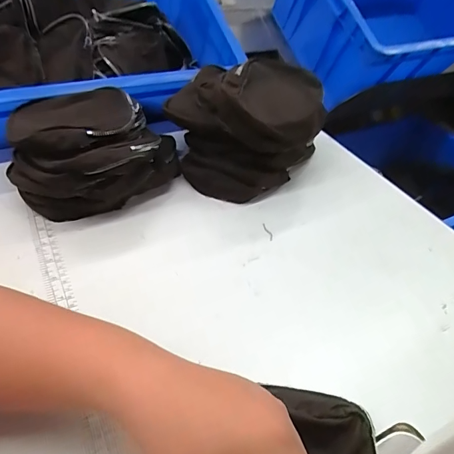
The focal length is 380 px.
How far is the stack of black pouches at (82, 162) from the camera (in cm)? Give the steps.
Endpoints: (6, 170), (179, 170)
Actual span ≈ 20.9 cm
Span in pixels = 179 − 6 = 173 px
Depth = focal length × actual span ÷ span in pixels = 380 × 20.9 ÷ 173 = 45.9 cm
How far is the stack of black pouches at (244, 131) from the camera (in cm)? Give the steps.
Endpoints: (164, 111), (326, 111)
Actual span ≈ 22.1 cm
Span in pixels = 326 − 164 = 162 px
Depth = focal length × actual span ÷ span in pixels = 380 × 22.1 ÷ 162 = 51.8 cm
